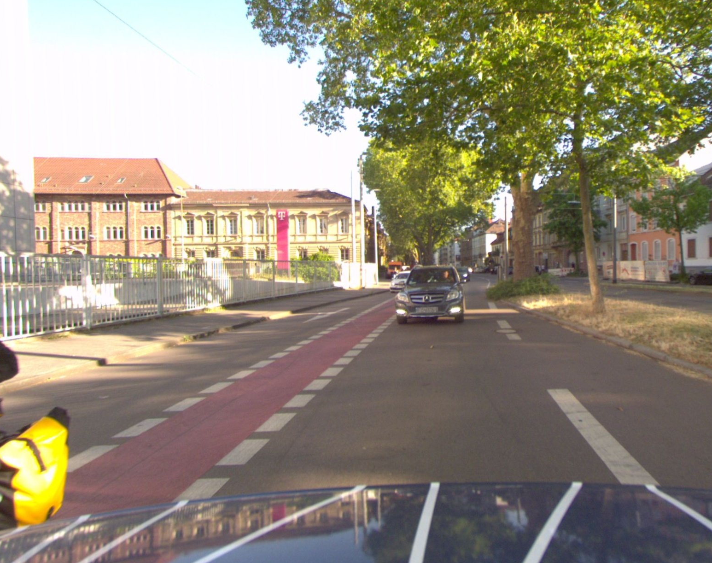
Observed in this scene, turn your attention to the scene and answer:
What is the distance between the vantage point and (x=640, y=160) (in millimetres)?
7856

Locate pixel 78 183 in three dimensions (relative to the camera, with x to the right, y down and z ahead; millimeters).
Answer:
(-34401, -12666, 61702)

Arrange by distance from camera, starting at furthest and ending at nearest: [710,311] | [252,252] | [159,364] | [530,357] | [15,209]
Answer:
[252,252], [15,209], [710,311], [159,364], [530,357]

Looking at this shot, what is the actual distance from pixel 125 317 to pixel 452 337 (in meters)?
11.5

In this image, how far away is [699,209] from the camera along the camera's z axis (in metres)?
27.1

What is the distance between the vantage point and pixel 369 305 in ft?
64.7

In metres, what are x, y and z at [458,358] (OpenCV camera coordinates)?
(1.87, 1.38, 7.31)

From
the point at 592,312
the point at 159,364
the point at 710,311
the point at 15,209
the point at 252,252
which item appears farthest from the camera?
the point at 252,252

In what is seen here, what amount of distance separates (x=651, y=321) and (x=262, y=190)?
193 ft

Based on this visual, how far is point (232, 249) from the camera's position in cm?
5913

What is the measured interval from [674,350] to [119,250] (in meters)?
64.7

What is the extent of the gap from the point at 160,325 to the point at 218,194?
51.4m

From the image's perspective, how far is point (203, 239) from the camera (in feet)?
195

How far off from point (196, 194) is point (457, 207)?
1424 inches

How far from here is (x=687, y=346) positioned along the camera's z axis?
238 inches

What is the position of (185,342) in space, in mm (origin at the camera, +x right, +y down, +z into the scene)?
(-3871, 1439, 10971)

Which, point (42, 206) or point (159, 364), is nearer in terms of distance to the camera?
point (159, 364)

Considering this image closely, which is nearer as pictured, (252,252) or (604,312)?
(604,312)

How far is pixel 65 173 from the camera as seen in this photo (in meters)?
63.7

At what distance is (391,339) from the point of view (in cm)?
987

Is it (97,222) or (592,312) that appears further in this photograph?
(97,222)

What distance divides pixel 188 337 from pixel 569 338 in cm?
942

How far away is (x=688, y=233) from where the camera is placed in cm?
3471
